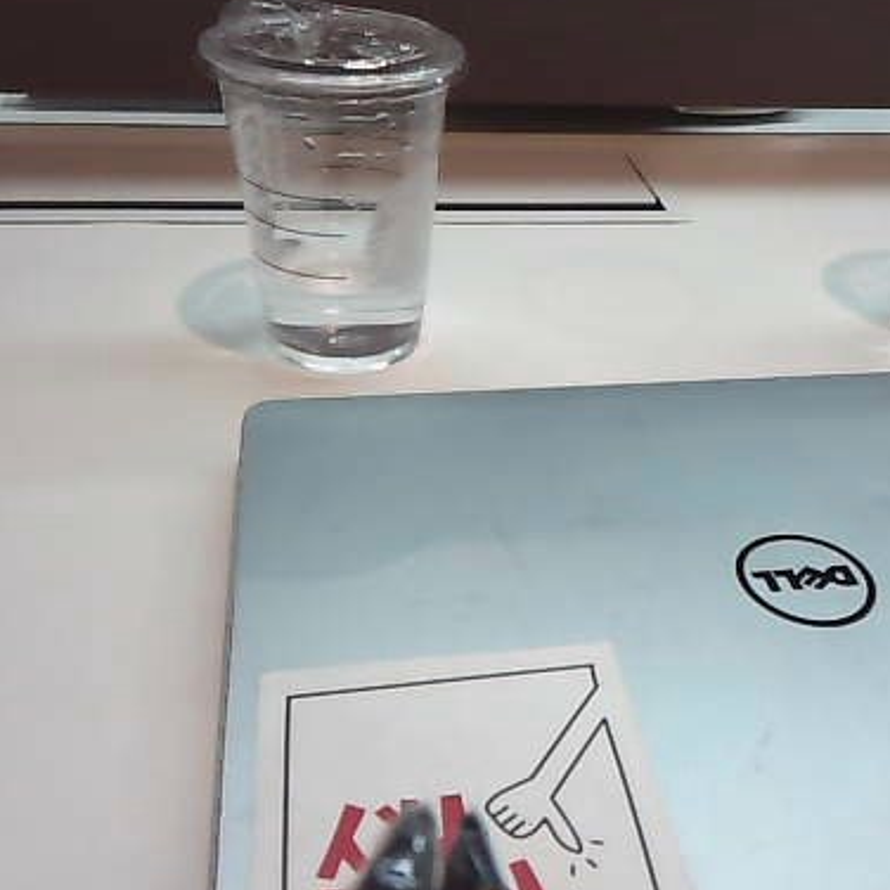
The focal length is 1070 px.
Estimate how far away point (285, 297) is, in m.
0.422
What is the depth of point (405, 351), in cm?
44.5
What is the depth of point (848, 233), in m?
0.599
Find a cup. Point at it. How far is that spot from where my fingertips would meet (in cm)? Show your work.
Where the fingertips would meet: at (442, 852), depth ~ 9.5 cm
Cup: at (334, 88), depth ~ 36.6 cm
Ahead = object depth - fingertip depth = 36.6 - 9.5 = 27.1 cm
Right of the fingertips ~ -6.3 cm
Down from the fingertips ~ -15.1 cm
Total distance = sqrt(ahead**2 + right**2 + down**2) = sqrt(27.1**2 + (-6.3)**2 + (-15.1)**2) = 31.7 cm
